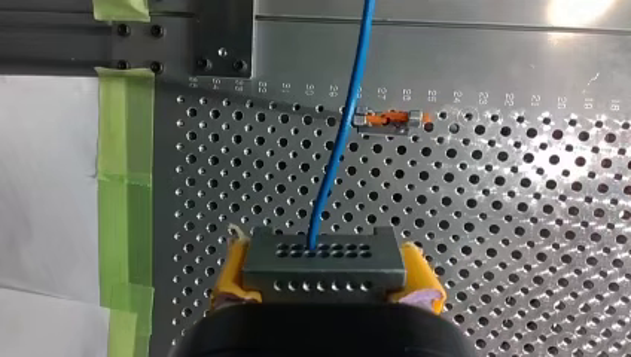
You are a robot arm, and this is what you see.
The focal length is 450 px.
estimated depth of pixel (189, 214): 15.7 in
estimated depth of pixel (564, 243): 14.5 in
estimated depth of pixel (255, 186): 15.4 in
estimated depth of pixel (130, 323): 16.5 in
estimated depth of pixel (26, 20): 15.7 in
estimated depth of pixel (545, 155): 14.2 in
